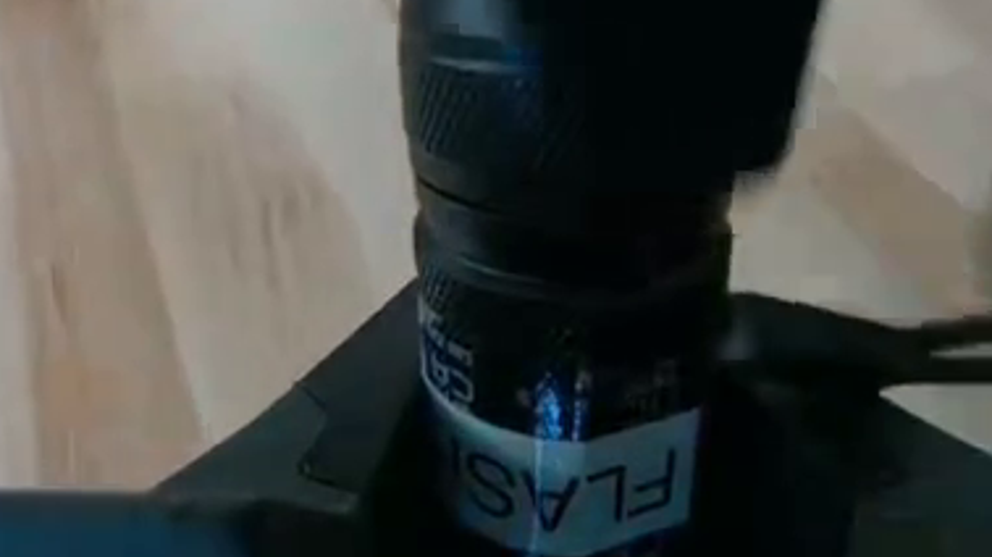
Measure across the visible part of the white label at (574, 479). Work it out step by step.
True size ≈ 2.3 cm
Endpoints: (442, 468), (691, 490)
Apparent size = √((691 - 442)² + (490 - 468)²) = 250 px
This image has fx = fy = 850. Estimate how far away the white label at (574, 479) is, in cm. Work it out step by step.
Distance = focal length × true size / apparent size = 850 × 2.3 / 250 = 7.8 cm
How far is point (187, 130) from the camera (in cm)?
22.6
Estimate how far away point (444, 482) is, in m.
0.078
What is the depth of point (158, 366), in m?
0.178
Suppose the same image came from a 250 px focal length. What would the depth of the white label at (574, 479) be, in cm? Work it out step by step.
Distance = focal length × true size / apparent size = 250 × 2.3 / 250 = 2.3 cm
